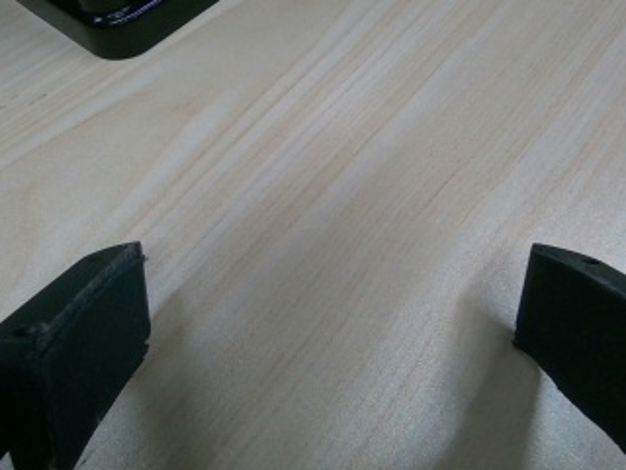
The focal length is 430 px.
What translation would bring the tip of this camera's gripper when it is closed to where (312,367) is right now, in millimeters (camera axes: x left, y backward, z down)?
(5, 14, 24)

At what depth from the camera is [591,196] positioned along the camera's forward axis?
125 mm

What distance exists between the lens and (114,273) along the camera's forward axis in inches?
2.96

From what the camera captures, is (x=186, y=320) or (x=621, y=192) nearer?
(x=186, y=320)

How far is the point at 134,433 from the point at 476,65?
0.492 ft

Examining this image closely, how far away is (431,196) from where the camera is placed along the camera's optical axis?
0.122 meters

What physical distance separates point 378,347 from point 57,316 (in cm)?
6.9

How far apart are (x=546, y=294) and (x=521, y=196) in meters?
0.050

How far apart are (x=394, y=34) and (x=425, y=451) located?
0.436 ft

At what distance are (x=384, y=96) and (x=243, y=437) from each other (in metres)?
0.108

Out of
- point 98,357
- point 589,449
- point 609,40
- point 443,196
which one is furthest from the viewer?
point 609,40

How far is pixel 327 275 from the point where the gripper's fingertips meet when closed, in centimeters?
0.4

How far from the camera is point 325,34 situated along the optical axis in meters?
0.151

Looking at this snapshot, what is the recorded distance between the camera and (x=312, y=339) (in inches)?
4.05

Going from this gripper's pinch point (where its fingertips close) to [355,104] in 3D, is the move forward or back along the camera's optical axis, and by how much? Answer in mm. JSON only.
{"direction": "forward", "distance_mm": 23}

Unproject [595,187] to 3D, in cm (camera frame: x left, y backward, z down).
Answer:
(-8.2, -12.6, -1.4)

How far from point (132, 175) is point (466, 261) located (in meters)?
0.097

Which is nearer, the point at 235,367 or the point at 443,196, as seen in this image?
the point at 235,367

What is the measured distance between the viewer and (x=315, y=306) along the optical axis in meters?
0.107

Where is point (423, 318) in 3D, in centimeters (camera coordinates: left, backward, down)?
(-2.7, -10.7, 2.1)

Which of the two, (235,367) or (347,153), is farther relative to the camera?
(347,153)

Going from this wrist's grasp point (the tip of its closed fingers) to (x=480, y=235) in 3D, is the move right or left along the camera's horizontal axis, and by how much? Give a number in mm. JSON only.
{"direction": "right", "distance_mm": 41}

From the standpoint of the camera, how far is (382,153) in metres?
0.129

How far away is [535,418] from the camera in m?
0.097

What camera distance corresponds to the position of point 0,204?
0.377 ft

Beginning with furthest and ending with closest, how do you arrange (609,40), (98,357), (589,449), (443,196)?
(609,40)
(443,196)
(589,449)
(98,357)

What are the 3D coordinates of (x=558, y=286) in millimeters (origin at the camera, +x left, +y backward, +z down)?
(-44, -78, 9)
